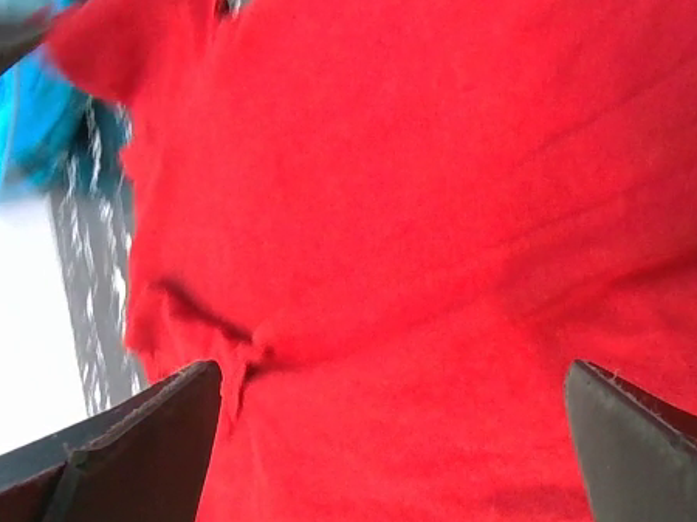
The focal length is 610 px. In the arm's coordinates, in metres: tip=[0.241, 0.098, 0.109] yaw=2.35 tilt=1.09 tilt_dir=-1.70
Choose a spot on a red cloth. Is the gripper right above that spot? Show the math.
Red cloth: pixel (473, 158)
Spot straight below the gripper: (600, 335)
Offset right in the picture ≈ -0.056 m
Offset up in the picture ≈ 0.065 m
Picture right, in the arm's axes = (cos(yaw), sin(yaw)) = (cos(2.35), sin(2.35)) = (-0.703, 0.711)
Picture up, in the arm's axes = (-sin(yaw), cos(yaw)) = (-0.711, -0.703)
Move = offset right × picture right + offset up × picture up = -0.056 × (-0.703, 0.711) + 0.065 × (-0.711, -0.703) = (-0.007, -0.086) m
Target = tip + move = (0.241, 0.098) + (-0.007, -0.086) = (0.234, 0.012) m
Distance to move = √((-0.007)² + (-0.086)²) = 0.086 m
Lined up (within 0.02 m)? 0.086 ≥ 0.02, so no
